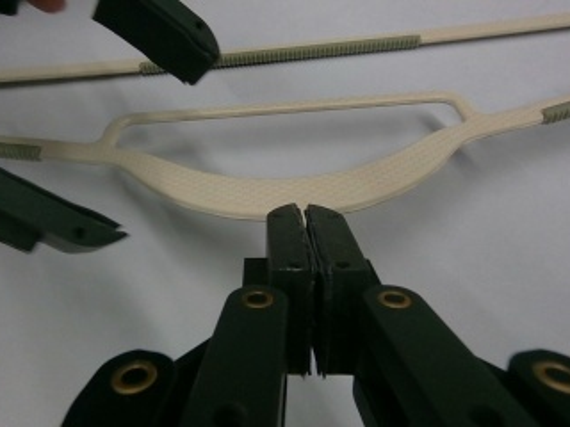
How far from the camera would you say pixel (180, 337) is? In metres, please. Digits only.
0.140
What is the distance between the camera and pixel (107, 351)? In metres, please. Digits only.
0.138
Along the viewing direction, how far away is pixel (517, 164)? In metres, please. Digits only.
0.170
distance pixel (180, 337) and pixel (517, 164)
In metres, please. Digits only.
0.156
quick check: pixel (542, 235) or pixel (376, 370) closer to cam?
pixel (376, 370)
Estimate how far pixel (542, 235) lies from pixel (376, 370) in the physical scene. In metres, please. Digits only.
0.122
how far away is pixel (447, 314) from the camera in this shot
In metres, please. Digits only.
0.141
